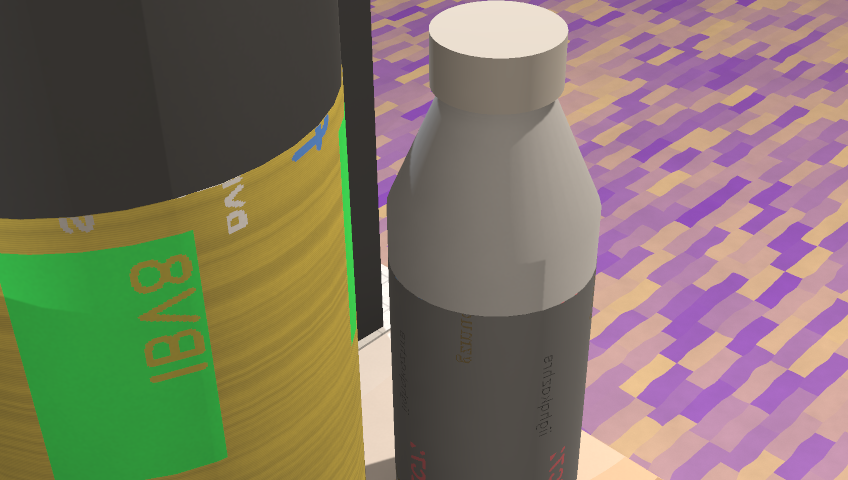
Which has the lower depth value, the point at x=43, y=351 or the point at x=711, y=199?
Options: the point at x=43, y=351 | the point at x=711, y=199
the point at x=43, y=351
what depth is the bottle located at x=492, y=257 at
Options: 24.9 cm | 16.0 cm
24.9 cm
which of the point at x=471, y=381 and the point at x=86, y=405 does the camera see from farther away
Options: the point at x=86, y=405 | the point at x=471, y=381
the point at x=471, y=381
